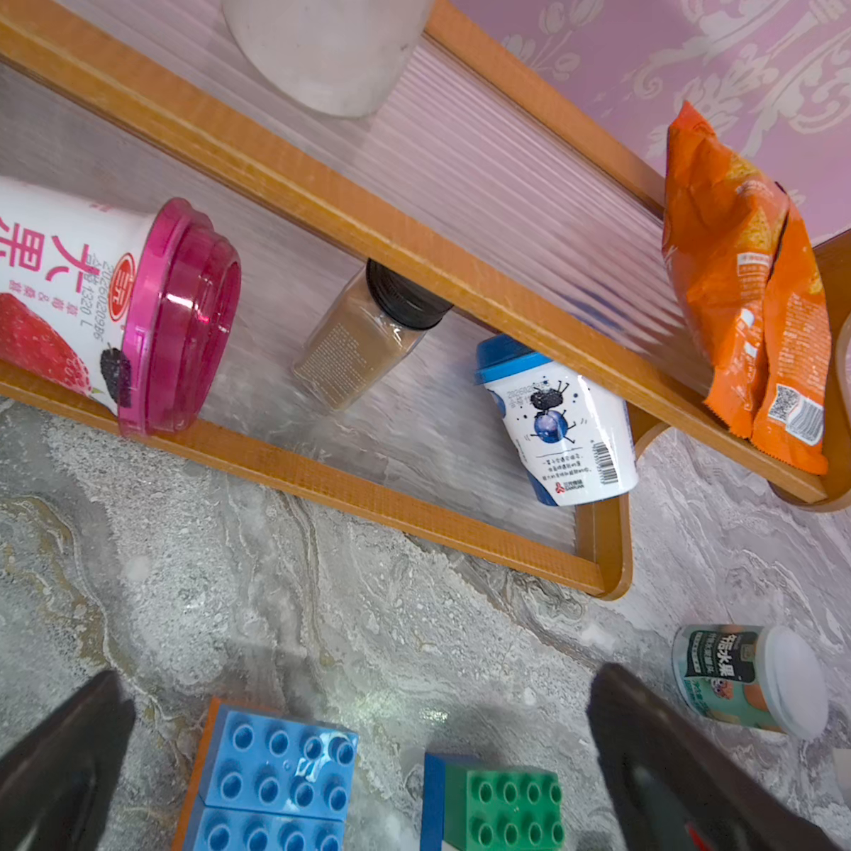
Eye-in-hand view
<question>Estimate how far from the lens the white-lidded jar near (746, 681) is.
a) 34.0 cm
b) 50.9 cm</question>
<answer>a) 34.0 cm</answer>
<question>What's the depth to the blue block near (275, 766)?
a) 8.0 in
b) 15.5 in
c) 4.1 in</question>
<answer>a) 8.0 in</answer>
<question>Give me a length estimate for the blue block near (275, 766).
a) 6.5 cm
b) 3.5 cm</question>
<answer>a) 6.5 cm</answer>
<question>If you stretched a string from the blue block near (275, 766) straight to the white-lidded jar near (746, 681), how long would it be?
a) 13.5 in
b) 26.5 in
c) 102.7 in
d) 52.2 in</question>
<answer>a) 13.5 in</answer>
